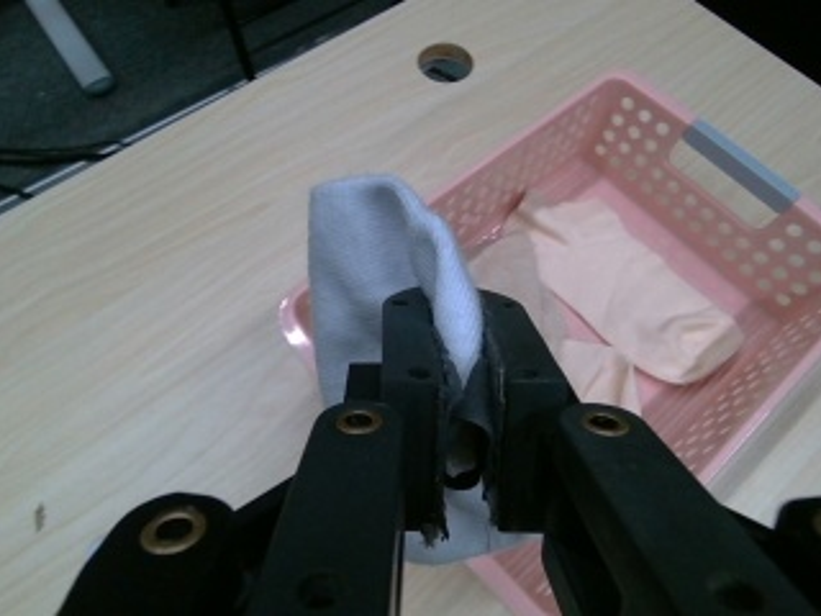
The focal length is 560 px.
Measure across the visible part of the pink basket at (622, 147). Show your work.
Physical size ~ 21.2 cm
Opposite edges: (540, 123), (799, 376)
Size in pixels = sqrt((799 - 540)**2 + (376 - 123)**2) = 362 px
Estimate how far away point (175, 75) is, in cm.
134.7
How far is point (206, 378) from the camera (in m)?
0.369
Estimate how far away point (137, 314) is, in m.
0.387
